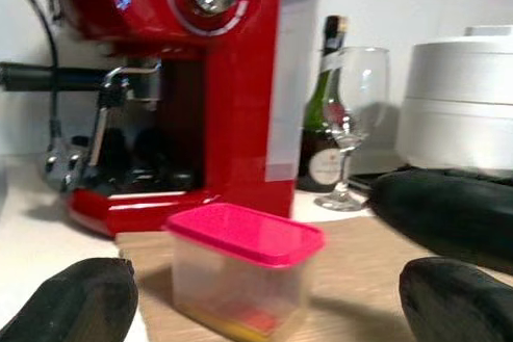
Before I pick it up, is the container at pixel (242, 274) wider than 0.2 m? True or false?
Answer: False
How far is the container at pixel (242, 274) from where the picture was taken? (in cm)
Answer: ~25.3 cm
